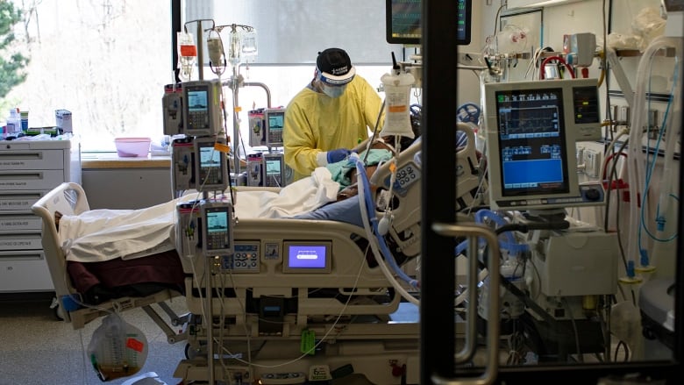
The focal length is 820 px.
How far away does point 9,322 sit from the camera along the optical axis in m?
4.87

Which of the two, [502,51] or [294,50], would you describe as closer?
[502,51]

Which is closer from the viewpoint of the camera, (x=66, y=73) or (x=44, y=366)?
(x=44, y=366)

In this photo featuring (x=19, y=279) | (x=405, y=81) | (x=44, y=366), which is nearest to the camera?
(x=405, y=81)

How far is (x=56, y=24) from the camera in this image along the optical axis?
18.4 ft

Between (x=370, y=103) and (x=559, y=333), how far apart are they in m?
2.20

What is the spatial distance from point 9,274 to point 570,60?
3.46 m

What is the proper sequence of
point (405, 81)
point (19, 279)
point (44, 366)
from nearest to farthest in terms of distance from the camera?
point (405, 81), point (44, 366), point (19, 279)

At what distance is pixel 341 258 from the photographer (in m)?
3.29

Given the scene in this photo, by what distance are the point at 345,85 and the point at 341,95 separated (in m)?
0.14

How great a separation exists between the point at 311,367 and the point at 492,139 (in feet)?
4.05

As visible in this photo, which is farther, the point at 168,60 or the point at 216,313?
the point at 168,60

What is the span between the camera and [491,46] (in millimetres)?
4492

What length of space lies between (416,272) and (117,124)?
3.04m

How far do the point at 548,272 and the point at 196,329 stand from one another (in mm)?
1459

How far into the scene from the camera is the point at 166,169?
17.9 ft

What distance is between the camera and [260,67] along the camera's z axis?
18.7 feet

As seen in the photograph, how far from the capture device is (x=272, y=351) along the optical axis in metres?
3.50

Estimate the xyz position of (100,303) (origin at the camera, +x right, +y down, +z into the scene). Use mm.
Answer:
(-986, 451, 3340)

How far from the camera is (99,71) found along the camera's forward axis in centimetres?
568

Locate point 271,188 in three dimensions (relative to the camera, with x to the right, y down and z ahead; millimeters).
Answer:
(-350, -17, 4059)

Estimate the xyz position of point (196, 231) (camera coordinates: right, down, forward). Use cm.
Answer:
(-56, 15, 317)

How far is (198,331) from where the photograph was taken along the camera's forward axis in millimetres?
3404
